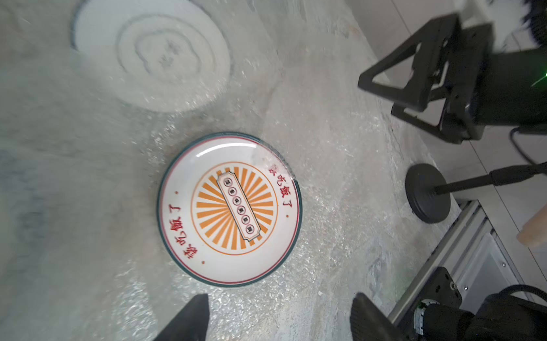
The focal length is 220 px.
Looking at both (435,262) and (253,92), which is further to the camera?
(435,262)

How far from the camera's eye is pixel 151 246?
23.7 centimetres

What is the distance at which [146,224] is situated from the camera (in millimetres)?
239

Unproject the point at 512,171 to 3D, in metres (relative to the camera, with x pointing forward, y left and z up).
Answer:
(0.314, -0.366, -0.001)

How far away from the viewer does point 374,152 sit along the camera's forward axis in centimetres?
38.5

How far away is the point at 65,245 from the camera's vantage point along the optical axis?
0.21m

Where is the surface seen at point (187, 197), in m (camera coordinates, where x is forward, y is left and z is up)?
(0.259, 0.099, -0.029)

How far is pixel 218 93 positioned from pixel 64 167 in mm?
179

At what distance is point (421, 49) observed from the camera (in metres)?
0.18

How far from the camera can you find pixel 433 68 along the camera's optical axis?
169 millimetres

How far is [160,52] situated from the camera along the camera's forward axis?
0.943ft

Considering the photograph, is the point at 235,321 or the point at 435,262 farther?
the point at 435,262

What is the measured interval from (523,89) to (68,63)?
42.2 cm

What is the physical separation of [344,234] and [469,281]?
0.29 m

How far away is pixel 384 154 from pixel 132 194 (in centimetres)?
39.1

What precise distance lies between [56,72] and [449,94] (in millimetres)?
382

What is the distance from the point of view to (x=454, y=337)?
27.8cm

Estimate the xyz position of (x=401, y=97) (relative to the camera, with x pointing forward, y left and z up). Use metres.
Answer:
(0.178, -0.108, 0.057)

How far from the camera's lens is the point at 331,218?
32.2 cm

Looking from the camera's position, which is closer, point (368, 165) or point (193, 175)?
point (193, 175)

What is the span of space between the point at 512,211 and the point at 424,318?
0.30 metres

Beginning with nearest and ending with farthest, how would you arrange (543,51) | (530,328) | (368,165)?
(543,51) → (530,328) → (368,165)

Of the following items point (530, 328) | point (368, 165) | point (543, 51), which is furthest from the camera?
point (368, 165)
